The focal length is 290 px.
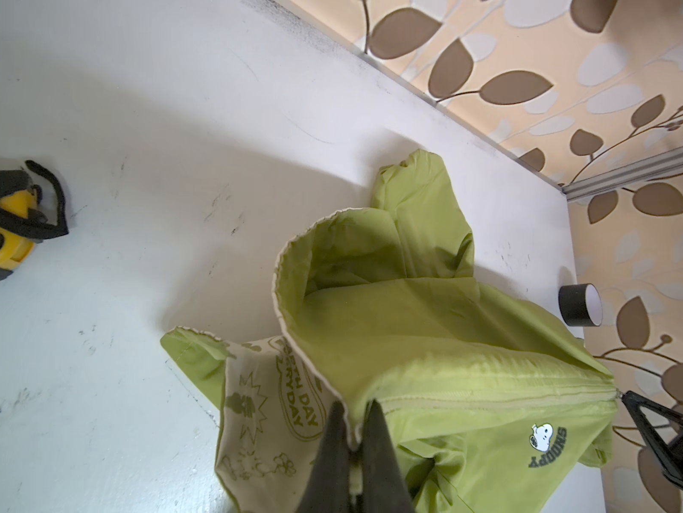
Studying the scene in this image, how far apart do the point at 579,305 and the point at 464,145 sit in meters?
0.396

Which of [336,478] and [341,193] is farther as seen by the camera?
[341,193]

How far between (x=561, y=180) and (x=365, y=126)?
2.086 ft

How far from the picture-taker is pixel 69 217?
22.3cm

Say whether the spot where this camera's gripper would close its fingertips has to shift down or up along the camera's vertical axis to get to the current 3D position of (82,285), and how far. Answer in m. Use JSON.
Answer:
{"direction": "up", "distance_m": 0.031}

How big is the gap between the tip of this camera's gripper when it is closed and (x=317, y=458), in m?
0.026

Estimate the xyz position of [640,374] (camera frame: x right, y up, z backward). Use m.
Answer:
(0.665, -0.244, -0.595)

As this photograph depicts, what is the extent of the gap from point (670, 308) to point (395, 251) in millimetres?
690

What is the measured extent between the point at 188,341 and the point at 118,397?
5.9 centimetres

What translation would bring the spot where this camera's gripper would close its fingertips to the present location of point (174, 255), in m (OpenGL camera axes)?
(-0.147, 0.052, -0.159)

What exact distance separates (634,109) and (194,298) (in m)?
0.765

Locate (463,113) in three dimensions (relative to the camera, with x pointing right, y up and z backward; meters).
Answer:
(0.237, 0.258, -0.537)

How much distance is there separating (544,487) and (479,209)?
0.376m

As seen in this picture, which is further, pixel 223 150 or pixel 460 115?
pixel 460 115

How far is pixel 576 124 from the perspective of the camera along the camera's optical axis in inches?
21.22

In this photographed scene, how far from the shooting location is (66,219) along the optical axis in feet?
0.728

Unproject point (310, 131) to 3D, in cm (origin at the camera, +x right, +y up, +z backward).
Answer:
(-3.6, 14.1, -34.5)

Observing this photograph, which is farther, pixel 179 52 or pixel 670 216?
pixel 670 216

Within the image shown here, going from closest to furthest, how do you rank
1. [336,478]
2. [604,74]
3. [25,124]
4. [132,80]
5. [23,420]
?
1. [336,478]
2. [23,420]
3. [25,124]
4. [132,80]
5. [604,74]

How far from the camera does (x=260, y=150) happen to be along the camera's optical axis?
30.9cm

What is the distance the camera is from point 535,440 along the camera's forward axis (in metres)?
0.292

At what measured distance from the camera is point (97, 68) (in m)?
0.248

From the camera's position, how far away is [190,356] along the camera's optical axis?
230mm

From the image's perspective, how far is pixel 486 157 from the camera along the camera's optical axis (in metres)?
0.544

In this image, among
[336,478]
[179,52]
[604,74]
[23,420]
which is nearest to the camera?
[336,478]

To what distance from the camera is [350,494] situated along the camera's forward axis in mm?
67

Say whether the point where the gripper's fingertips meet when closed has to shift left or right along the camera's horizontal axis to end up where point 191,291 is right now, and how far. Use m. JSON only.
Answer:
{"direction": "left", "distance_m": 0.134}
